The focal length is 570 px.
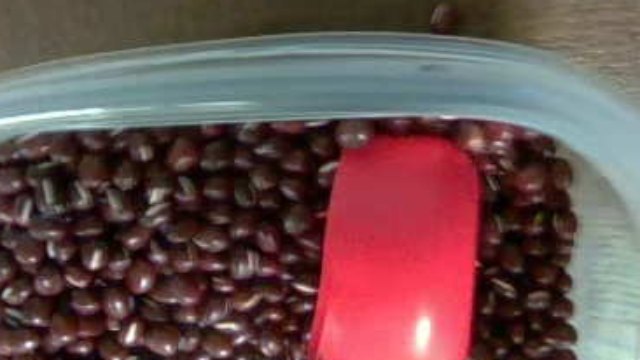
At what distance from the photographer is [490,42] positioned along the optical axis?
82 millimetres

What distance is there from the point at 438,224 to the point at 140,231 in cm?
6.1

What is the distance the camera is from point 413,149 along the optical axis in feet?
0.364

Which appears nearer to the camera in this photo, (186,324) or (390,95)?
(390,95)

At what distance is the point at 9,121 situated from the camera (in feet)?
0.324

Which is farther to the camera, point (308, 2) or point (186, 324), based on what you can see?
point (308, 2)

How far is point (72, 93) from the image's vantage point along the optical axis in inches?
3.70

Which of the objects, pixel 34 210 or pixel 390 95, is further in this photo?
pixel 34 210

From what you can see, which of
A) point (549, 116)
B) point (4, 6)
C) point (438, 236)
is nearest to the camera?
point (549, 116)

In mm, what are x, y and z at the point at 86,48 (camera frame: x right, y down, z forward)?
(-72, -40, 173)

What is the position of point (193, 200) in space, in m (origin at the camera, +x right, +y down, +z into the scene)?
(-0.026, 0.004, 0.116)

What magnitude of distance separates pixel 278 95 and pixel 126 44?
0.330 ft

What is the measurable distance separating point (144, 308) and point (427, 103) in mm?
80

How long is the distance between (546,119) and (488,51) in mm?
12

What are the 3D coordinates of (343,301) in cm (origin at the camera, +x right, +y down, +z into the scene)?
(0.5, 2.4, 11.1)

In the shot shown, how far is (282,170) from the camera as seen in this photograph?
116 mm

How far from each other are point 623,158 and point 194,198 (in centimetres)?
7.8

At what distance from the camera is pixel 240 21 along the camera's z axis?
159 millimetres

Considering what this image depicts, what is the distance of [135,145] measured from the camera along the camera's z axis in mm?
112

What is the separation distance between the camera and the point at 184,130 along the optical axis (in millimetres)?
113

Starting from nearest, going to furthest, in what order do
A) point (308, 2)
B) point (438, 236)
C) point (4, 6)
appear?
point (438, 236) < point (308, 2) < point (4, 6)

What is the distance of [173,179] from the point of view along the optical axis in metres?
0.116
